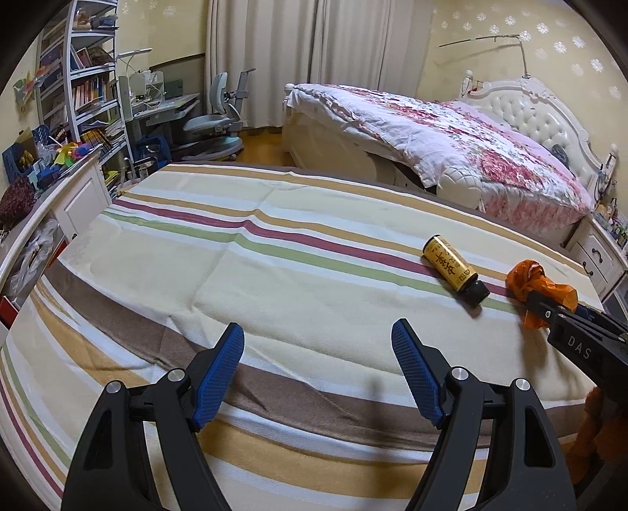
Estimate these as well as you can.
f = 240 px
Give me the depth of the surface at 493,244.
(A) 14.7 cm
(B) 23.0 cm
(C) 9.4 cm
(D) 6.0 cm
(B)
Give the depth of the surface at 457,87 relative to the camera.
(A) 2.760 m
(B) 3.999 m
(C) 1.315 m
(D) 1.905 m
(D)
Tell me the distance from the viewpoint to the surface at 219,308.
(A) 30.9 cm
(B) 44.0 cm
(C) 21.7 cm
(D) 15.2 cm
(D)
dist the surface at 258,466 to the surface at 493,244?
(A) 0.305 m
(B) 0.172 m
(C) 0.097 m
(A)
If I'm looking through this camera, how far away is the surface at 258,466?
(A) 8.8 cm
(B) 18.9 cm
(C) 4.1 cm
(A)
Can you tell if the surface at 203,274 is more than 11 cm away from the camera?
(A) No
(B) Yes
(B)
